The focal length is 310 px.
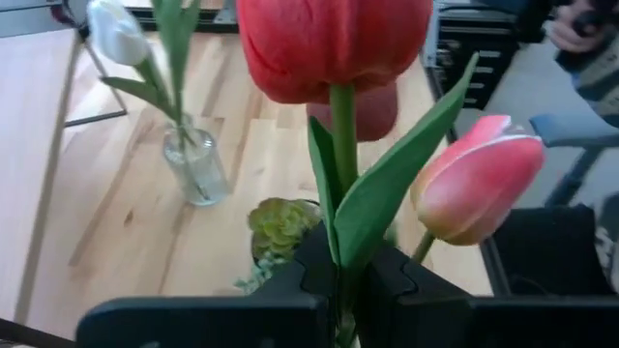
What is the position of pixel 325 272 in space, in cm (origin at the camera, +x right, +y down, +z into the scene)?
(0.3, 2.0, 6.7)

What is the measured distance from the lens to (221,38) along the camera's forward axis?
72.9 centimetres

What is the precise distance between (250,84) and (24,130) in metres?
0.385

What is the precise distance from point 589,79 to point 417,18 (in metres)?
0.708

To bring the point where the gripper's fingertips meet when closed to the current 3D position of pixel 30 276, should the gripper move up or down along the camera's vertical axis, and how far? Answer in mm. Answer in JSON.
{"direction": "down", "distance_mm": 53}

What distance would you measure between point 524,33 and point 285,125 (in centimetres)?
57.1

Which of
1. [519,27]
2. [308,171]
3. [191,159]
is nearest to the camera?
[191,159]

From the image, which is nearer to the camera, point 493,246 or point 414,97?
point 493,246

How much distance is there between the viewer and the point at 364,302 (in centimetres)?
7.7

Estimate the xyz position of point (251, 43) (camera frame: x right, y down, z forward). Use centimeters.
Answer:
(-1.4, -3.2, 7.5)

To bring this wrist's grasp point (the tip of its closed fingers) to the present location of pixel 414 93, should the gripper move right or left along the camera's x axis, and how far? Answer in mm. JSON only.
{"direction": "right", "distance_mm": 188}

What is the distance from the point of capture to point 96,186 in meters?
0.441

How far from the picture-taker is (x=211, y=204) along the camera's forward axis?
439 millimetres

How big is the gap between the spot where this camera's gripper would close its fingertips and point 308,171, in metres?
0.385

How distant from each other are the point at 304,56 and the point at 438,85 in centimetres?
62.5

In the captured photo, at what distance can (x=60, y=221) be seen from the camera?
0.402 meters

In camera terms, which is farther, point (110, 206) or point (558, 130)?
point (558, 130)

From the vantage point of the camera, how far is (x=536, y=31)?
668mm

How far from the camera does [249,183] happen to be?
0.469m

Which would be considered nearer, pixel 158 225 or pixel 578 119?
pixel 158 225

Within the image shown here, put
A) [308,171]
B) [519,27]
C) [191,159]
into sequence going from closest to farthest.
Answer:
[191,159], [308,171], [519,27]

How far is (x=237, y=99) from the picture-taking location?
1.945ft

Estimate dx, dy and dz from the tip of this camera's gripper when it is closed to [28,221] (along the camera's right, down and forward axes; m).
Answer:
(-0.234, 0.016, 0.135)

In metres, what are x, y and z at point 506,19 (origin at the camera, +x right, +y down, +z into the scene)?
(0.433, -0.351, 0.690)

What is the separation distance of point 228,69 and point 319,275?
2.168ft

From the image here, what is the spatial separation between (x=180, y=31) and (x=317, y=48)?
0.283m

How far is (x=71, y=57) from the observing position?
387 millimetres
